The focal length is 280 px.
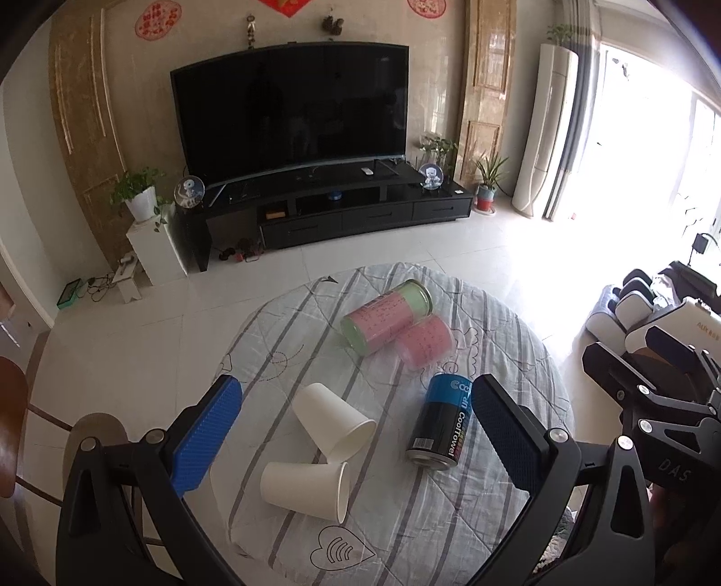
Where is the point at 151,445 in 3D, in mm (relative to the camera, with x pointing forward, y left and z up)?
(58, 61, -45)

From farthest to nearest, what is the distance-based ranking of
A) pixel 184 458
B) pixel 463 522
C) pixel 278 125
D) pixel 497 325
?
1. pixel 278 125
2. pixel 497 325
3. pixel 463 522
4. pixel 184 458

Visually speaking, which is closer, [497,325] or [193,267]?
[497,325]

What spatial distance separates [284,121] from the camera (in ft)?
4.556

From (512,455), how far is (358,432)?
26.5cm

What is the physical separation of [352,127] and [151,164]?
137.5 centimetres

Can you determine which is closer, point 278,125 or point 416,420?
point 416,420

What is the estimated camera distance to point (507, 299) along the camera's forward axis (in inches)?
58.39

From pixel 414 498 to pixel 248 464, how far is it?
21.3 cm

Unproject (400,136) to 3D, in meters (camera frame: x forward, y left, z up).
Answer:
(1.658, -0.317, 1.093)

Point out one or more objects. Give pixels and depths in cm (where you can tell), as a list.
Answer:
- wooden chair [14,419]
- pink cup [426,342]: 36.9 cm
- striped round table [517,342]: 42.0 cm
- blue-and-black CoolTowel can [444,424]: 28.1 cm
- pink-and-green canister [387,315]: 39.2 cm

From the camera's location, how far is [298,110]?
1.362 metres

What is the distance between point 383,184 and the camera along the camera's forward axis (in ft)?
5.495

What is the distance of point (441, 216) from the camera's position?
1.977m

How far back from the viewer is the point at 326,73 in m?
1.226

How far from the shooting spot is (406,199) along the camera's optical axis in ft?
5.977

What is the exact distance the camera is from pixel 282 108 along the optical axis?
1.323 m

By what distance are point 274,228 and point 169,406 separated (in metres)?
1.191
